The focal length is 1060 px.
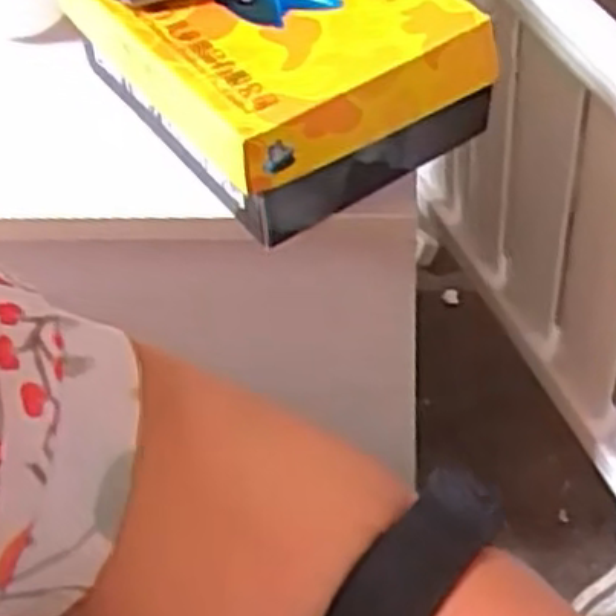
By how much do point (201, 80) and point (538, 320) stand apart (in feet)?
1.801

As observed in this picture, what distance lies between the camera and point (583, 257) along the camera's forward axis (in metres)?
0.992

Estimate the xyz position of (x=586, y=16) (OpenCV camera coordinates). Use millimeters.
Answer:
(219, -230, 811)

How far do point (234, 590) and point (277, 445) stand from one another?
3.8cm

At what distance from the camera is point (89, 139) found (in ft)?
2.955

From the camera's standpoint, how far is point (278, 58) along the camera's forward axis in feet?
2.264

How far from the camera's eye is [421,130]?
2.372 ft

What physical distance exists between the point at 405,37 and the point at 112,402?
0.467m

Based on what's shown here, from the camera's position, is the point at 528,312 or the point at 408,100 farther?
the point at 528,312

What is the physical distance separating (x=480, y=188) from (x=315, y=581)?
3.004 ft

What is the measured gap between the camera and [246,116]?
648mm

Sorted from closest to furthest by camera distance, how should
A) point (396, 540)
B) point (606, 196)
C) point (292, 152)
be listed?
point (396, 540), point (292, 152), point (606, 196)

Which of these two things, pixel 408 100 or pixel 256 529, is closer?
pixel 256 529

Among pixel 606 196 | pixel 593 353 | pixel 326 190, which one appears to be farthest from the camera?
pixel 593 353

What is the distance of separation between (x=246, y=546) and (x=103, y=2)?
0.563 meters

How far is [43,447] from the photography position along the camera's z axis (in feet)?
0.914

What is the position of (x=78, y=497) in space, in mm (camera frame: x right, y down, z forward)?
(-59, 49, 283)

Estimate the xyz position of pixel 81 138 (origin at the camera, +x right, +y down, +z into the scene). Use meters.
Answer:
(-0.191, -0.144, 0.905)

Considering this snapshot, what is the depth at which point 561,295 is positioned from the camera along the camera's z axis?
3.456 ft

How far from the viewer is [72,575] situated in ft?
0.947

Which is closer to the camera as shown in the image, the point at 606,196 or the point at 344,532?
the point at 344,532

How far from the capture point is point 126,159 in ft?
2.940

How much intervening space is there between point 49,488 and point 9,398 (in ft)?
0.083
